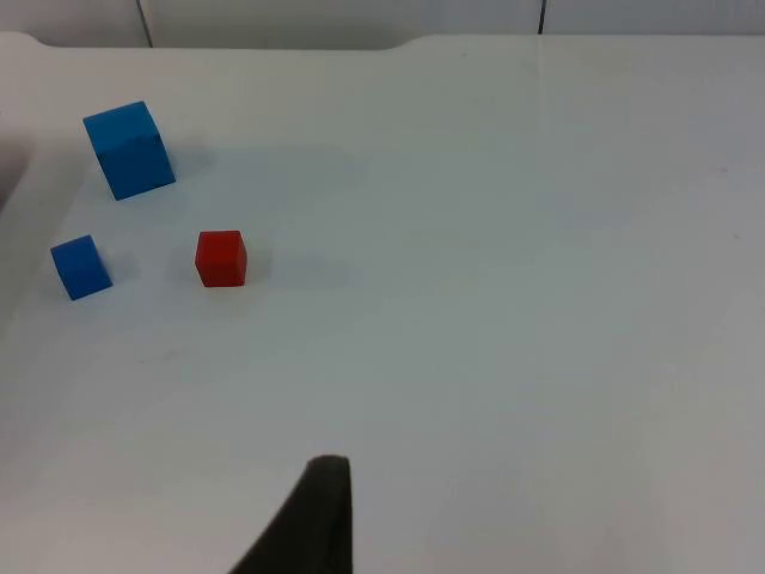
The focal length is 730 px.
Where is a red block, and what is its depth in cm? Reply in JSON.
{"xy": [220, 258], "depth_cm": 50.7}
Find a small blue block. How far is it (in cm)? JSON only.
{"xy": [80, 266], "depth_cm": 50.6}
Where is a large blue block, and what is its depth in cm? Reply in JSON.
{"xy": [128, 148], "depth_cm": 56.1}
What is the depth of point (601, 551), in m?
0.39
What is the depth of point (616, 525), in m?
0.40
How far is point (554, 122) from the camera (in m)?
0.63
